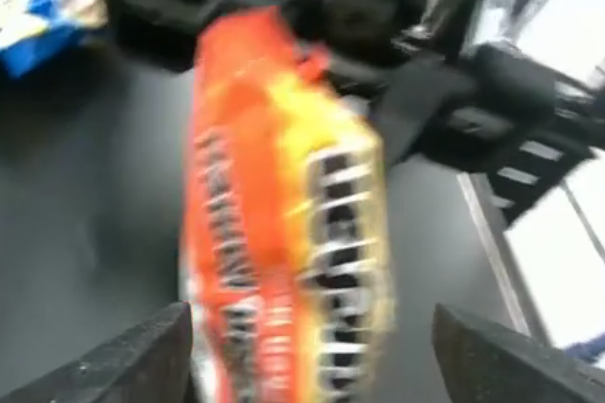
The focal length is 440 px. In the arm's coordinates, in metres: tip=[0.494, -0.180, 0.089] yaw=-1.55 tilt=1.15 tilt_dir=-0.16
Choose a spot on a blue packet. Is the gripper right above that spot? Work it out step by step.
Blue packet: pixel (14, 28)
Spot straight below the gripper: (315, 321)
Offset right in the picture ≈ -0.135 m
Offset up in the picture ≈ 0.169 m
Picture right, in the arm's axes = (cos(yaw), sin(yaw)) = (cos(-1.55), sin(-1.55)) = (0.021, -1.000)
Picture up, in the arm's axes = (-sin(yaw), cos(yaw)) = (1.000, 0.021)
Move = offset right × picture right + offset up × picture up = -0.135 × (0.021, -1.000) + 0.169 × (1.000, 0.021) = (0.166, 0.139) m
New position = tip + move = (0.494, -0.180) + (0.166, 0.139) = (0.660, -0.041) m
Length of the move = √(0.166² + 0.139²) = 0.217 m
Lined up (within 0.02 m)? 0.217 ≥ 0.02, so no
